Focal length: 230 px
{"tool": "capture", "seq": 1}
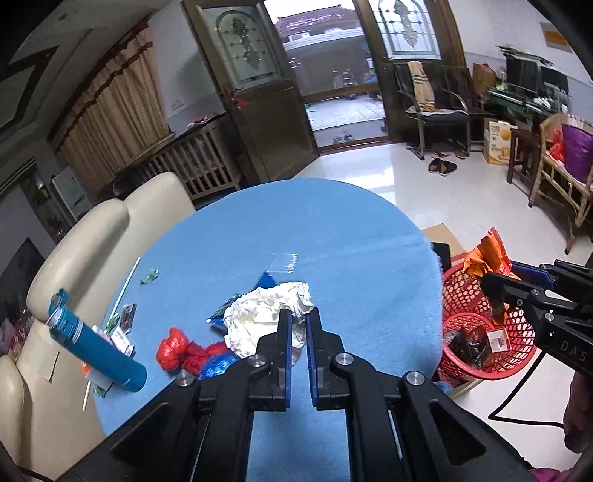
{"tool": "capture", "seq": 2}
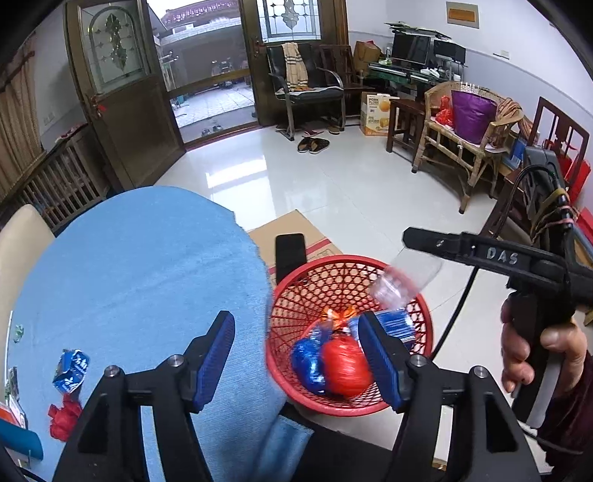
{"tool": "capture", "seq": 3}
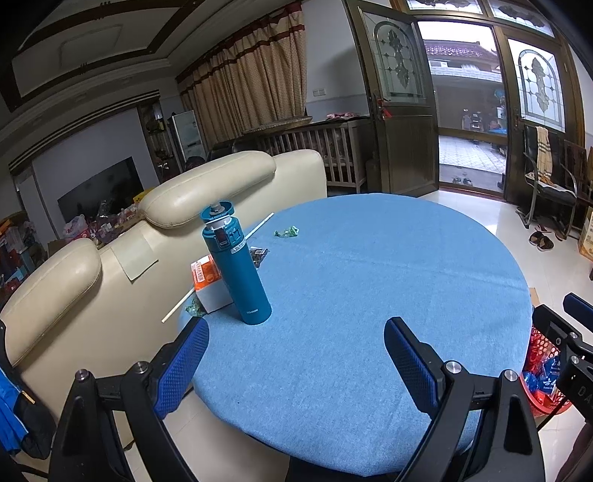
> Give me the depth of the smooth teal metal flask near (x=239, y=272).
About 0.37 metres
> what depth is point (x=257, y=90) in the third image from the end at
About 1.70 metres
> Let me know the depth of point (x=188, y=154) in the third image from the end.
About 1.98 metres
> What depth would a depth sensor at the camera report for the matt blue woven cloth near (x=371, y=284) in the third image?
About 0.47 metres
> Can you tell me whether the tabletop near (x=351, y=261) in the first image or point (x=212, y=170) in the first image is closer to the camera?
The tabletop near (x=351, y=261) in the first image
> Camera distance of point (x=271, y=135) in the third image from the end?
About 1.99 metres
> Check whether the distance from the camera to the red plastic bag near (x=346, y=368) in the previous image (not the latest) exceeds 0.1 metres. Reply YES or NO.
YES
